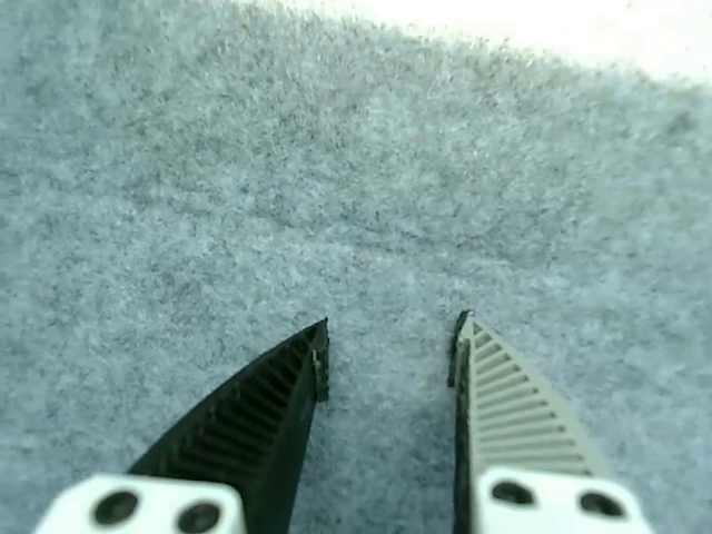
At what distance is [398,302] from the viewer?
0.400ft

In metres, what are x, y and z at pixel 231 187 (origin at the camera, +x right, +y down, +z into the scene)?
(-0.031, -0.020, 0.124)

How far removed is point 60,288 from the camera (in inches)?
5.28

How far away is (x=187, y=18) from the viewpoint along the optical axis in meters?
0.119

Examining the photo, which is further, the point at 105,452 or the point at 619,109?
the point at 105,452

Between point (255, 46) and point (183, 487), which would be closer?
point (183, 487)

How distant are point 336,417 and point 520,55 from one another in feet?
0.314

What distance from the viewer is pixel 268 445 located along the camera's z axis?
9.0cm

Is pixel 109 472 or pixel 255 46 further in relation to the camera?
pixel 109 472

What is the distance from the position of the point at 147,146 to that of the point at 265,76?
34mm

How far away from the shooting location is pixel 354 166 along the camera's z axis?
119 mm

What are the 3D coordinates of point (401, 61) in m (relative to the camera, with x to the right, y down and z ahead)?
(0.010, -0.047, 0.114)

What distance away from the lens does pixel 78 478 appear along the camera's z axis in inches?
5.59

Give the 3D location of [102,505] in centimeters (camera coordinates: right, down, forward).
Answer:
(-3.6, 3.4, 7.2)

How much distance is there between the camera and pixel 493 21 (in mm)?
110

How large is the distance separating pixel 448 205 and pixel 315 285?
1.48 inches

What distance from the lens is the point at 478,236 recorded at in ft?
0.384

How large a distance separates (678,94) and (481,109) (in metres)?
0.041

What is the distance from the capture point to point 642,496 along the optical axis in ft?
0.395

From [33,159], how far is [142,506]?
10.0 cm

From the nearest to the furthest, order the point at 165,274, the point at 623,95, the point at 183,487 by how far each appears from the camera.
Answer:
the point at 183,487, the point at 623,95, the point at 165,274

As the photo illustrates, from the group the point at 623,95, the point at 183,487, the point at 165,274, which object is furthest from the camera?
the point at 165,274
